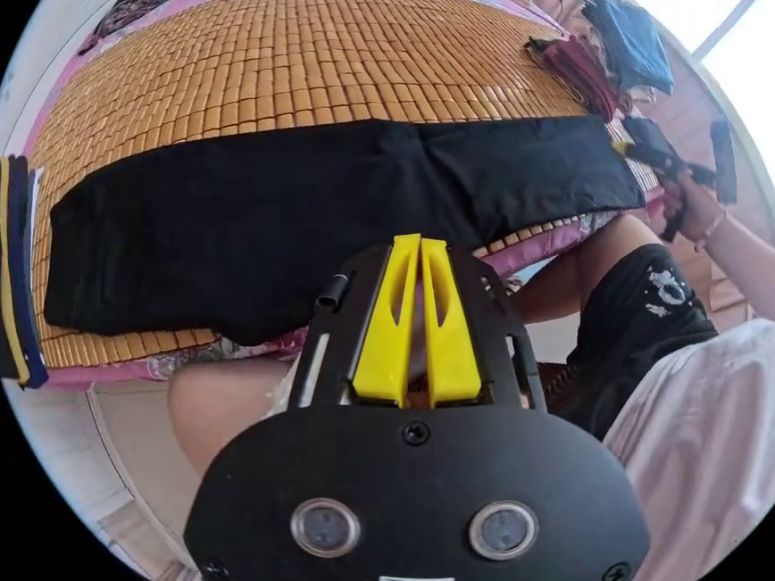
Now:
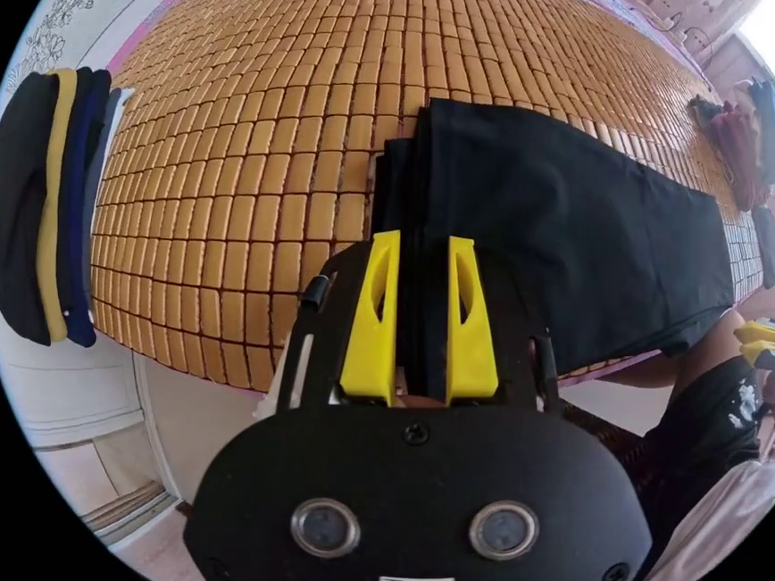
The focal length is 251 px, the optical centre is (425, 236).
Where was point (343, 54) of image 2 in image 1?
[173, 101]
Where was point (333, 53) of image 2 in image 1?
[167, 102]
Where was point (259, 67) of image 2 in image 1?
[122, 127]
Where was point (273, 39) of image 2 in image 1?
[132, 102]
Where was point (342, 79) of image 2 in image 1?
[170, 120]
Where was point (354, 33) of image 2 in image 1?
[183, 81]
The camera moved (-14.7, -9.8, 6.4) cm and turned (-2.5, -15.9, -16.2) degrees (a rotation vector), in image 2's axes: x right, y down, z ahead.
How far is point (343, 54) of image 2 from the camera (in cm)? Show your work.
Match in image 1: (173, 101)
Lens distortion: too large to triangulate
Depth by eye ≈ 25.5 cm
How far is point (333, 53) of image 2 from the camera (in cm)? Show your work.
Match in image 1: (167, 102)
Lens distortion: too large to triangulate
Depth by eye ≈ 25.3 cm
